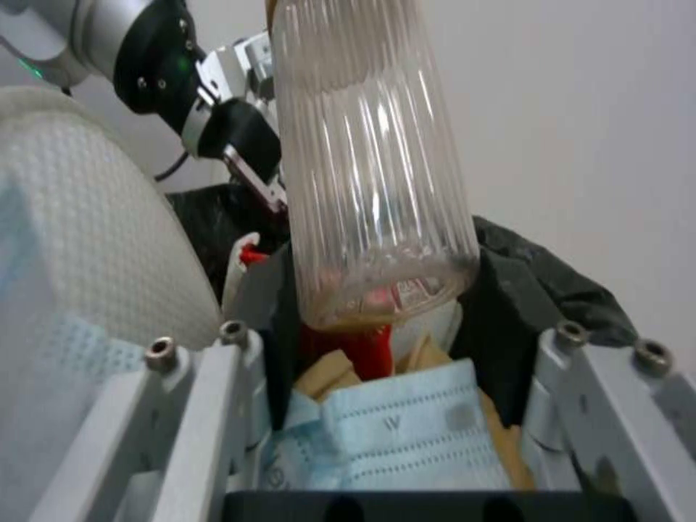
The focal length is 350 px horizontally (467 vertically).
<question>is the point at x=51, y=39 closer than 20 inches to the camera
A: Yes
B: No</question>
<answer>A</answer>
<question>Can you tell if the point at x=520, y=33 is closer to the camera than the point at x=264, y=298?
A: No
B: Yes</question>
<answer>A</answer>
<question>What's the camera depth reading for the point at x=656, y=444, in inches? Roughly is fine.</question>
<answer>2 inches</answer>
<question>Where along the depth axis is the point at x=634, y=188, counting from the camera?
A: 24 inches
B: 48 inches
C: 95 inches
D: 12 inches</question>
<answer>D</answer>
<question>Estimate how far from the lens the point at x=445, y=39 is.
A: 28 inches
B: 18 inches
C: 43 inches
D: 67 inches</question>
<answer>B</answer>
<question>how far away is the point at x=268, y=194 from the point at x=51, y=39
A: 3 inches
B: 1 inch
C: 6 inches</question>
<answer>C</answer>
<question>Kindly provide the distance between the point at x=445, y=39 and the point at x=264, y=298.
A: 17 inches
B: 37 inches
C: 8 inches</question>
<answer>A</answer>
